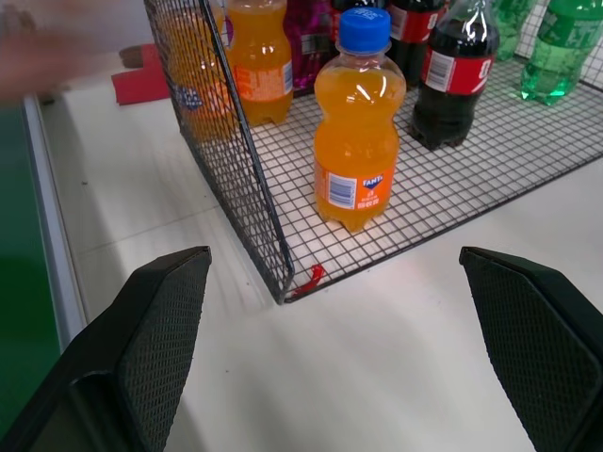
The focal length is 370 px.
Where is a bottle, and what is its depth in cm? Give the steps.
Location: (464, 40)
Edge pixels: (424, 65), (485, 82)
Apparent span = sqrt((485 - 424)^2 + (82 - 65)^2) = 63 px
Actual span ≈ 5.8 cm
Depth = focal length * actual span / apparent span = 370 * 5.8 / 63 = 34.1 cm
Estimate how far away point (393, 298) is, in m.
0.270
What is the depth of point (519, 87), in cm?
48.2
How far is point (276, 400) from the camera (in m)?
0.222
